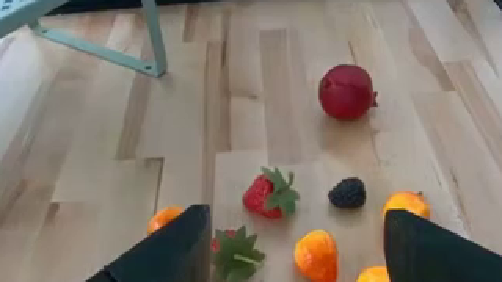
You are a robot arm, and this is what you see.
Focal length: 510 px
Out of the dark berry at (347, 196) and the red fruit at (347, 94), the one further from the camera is the red fruit.
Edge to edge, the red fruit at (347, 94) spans 5 cm.
